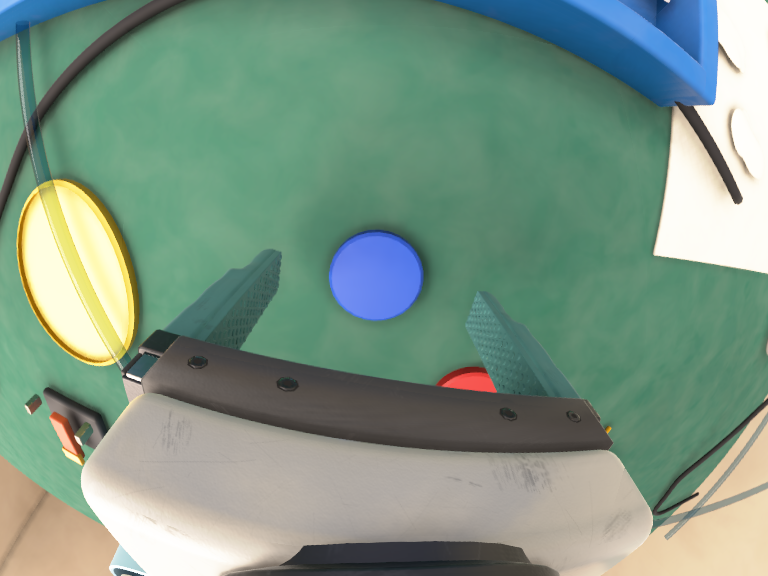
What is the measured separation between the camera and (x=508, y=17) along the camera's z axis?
0.145m

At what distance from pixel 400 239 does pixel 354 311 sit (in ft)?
0.183

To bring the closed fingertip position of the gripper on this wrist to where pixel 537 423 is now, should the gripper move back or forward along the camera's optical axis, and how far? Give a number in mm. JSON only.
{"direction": "back", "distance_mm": 116}

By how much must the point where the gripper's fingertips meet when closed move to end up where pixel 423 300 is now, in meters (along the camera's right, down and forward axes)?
(0.030, 0.007, 0.041)

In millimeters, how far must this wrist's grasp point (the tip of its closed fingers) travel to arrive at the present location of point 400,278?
29

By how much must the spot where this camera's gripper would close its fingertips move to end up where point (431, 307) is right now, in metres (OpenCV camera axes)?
(0.036, 0.012, 0.044)

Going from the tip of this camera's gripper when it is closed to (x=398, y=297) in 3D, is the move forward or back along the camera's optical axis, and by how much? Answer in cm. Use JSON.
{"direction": "forward", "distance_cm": 2.9}

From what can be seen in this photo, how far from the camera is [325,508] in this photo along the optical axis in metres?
0.041

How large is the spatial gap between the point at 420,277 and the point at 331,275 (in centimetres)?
5.6

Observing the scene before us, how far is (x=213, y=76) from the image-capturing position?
0.541 feet

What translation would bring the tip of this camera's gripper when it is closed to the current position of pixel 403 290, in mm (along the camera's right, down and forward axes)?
(16, 0, 27)

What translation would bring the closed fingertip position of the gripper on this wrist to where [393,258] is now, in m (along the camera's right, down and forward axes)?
(0.009, -0.019, 0.019)

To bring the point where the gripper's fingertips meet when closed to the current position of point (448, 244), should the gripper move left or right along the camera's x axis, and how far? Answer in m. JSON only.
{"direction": "right", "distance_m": 0.045}

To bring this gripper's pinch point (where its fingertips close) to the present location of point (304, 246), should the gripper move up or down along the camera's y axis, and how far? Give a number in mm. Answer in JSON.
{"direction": "up", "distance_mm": 28}

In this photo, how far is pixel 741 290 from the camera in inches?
9.27

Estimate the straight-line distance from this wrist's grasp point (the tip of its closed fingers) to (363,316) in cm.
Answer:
3.9

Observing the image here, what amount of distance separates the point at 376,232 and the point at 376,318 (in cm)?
5.7

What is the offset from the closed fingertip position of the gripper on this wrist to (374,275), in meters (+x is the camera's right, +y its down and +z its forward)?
(-0.002, -0.009, 0.023)

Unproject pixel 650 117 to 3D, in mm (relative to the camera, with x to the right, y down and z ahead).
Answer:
(203, -130, 175)

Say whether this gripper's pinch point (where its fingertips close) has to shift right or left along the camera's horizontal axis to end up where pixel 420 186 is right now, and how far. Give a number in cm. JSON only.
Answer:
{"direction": "right", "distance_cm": 2.6}
